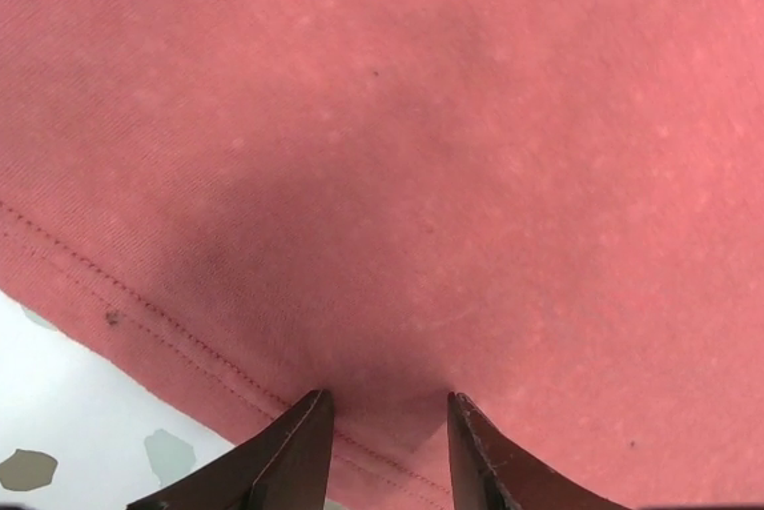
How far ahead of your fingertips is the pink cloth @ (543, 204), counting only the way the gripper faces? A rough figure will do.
approx. 3 cm
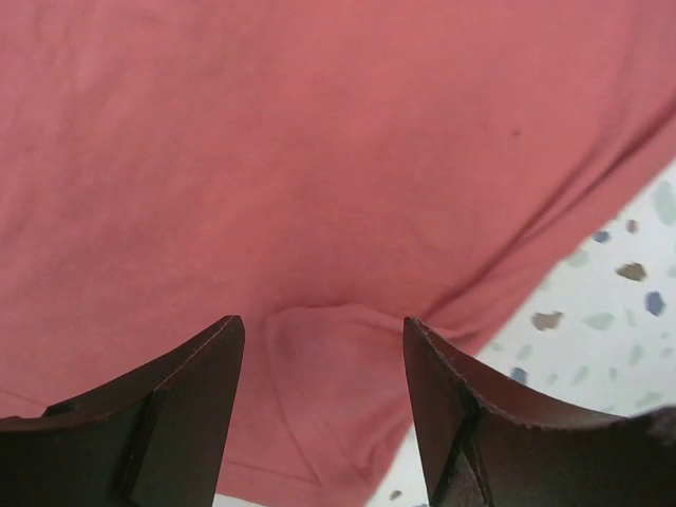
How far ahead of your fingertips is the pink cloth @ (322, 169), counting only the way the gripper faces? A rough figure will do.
approx. 11 cm
